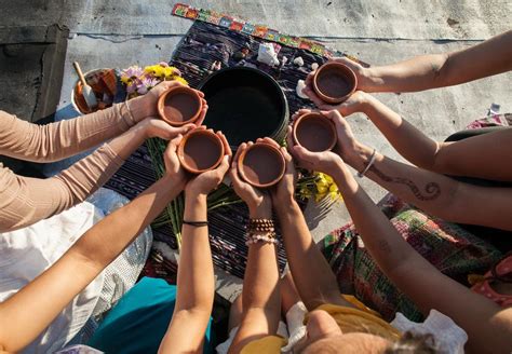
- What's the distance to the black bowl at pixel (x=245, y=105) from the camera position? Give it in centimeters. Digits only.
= 153.6
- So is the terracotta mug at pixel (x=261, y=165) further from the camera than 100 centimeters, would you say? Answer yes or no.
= yes
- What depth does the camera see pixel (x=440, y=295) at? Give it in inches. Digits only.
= 45.1
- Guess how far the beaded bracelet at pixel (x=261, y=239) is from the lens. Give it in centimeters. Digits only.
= 127.6
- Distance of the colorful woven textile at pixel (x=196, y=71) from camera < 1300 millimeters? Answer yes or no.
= no
